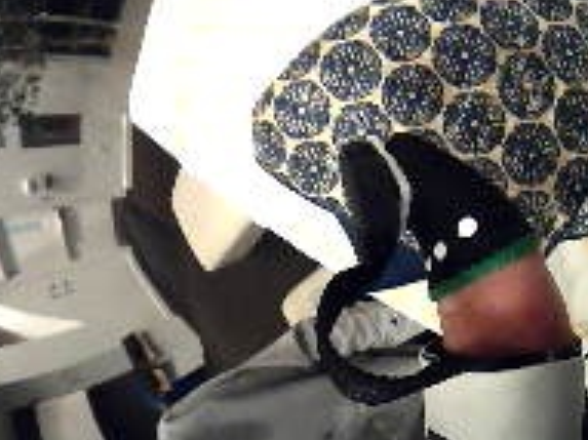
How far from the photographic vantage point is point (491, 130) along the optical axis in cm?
10.9

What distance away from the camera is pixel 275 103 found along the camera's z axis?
0.550 ft

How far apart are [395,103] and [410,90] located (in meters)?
0.013

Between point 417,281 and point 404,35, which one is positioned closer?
point 404,35

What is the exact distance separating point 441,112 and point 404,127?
2.6 cm

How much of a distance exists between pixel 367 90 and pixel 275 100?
71 millimetres

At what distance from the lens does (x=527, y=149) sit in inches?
3.86

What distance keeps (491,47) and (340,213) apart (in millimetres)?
154

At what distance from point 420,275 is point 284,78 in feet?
0.612

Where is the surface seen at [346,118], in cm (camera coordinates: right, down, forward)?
(3.5, -6.9, 14.9)

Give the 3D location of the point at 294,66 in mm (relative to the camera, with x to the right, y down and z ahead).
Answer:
(-2, -112, 152)

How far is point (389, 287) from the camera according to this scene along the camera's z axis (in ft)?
0.628

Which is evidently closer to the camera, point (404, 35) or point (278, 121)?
point (404, 35)

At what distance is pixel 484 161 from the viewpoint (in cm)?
11.7

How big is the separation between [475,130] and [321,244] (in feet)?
0.607

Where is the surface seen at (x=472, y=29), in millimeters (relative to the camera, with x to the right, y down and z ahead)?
(108, -113, 89)

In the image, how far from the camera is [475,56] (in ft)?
0.314

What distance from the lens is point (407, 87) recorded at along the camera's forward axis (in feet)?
0.410

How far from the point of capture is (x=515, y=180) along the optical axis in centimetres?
10.9

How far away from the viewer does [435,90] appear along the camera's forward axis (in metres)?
0.118

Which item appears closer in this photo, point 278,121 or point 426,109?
point 426,109
